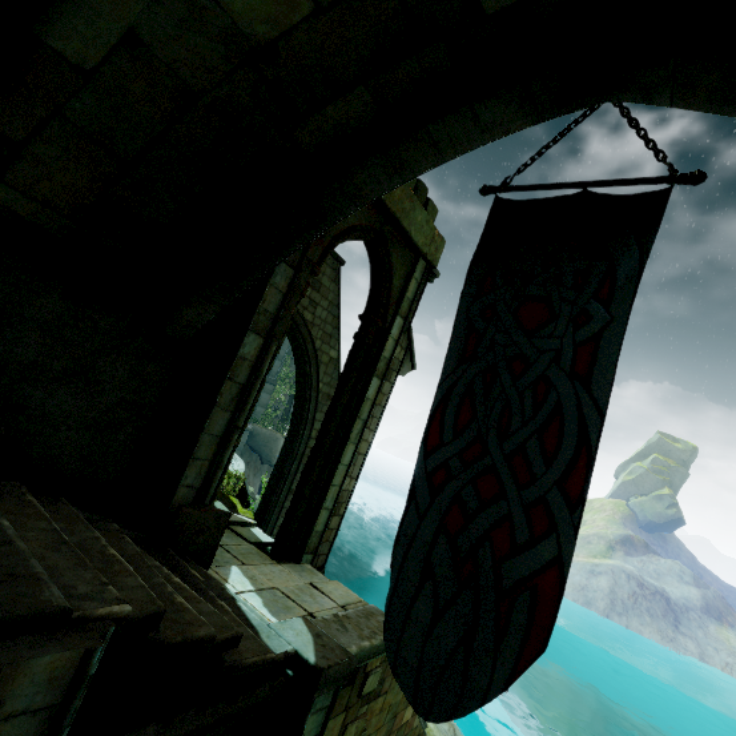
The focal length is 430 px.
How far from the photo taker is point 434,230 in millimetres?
9623

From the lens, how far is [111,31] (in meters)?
3.60

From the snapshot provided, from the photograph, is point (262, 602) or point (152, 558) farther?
point (262, 602)

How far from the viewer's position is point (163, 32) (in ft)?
12.0

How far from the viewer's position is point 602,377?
10.6 feet

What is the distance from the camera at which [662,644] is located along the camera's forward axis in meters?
35.8

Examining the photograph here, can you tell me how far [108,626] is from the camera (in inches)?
119

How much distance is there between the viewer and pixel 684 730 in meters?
27.9

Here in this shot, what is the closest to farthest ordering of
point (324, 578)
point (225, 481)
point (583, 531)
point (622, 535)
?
1. point (324, 578)
2. point (225, 481)
3. point (622, 535)
4. point (583, 531)

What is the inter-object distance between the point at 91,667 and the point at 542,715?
38.2 metres

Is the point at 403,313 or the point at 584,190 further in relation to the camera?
the point at 403,313

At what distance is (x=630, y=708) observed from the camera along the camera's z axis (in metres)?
29.6

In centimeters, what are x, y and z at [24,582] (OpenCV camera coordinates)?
(-228, 143, 294)

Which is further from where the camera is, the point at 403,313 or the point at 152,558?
the point at 403,313

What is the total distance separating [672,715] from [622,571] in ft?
46.7

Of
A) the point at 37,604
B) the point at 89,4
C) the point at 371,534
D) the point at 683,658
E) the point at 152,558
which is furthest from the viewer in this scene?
the point at 371,534

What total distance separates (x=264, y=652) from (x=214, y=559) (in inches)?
132

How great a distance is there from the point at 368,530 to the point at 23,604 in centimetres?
7529

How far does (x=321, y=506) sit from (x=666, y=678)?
3947 cm

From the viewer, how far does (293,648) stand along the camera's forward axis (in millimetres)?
4939

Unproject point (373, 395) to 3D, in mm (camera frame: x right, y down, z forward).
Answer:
(140, 620, 9365)

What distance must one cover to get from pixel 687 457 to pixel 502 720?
2713 inches

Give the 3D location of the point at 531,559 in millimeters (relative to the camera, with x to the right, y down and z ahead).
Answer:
(1367, 1594, 3460)
